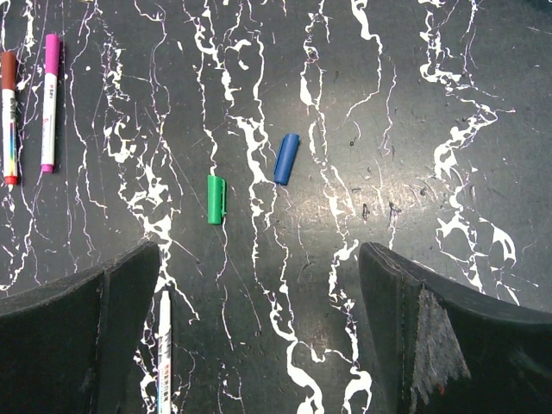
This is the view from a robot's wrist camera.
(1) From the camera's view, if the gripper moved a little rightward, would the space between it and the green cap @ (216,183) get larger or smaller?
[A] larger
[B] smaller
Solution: A
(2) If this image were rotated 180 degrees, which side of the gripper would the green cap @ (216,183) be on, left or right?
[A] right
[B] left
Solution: A
